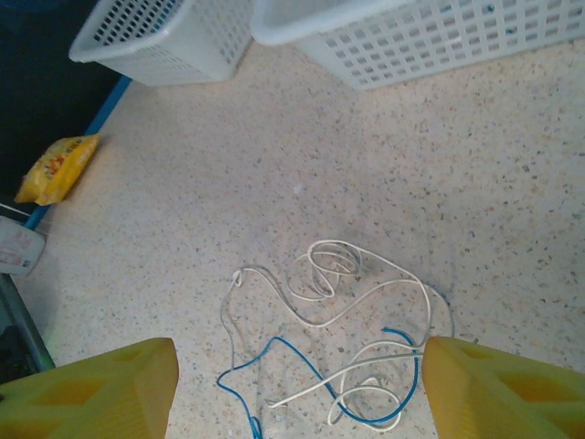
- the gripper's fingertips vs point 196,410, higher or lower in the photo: higher
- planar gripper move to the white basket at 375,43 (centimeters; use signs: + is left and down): [-5.2, -7.5]
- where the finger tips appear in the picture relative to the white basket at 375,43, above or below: below
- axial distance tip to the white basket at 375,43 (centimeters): 19.8
